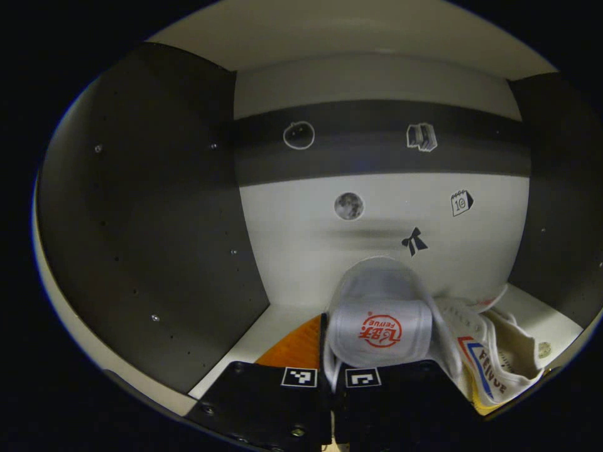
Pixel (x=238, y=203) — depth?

289 mm

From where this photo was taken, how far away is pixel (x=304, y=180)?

260 mm

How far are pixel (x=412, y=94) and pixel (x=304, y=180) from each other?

204 mm

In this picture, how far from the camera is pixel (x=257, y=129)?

251 mm

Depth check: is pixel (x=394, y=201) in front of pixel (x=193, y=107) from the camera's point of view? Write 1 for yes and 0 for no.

0

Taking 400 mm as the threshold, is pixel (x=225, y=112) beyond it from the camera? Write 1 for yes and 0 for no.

0

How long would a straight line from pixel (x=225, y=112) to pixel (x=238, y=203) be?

158 mm

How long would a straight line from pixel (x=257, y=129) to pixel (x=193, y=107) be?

104 mm

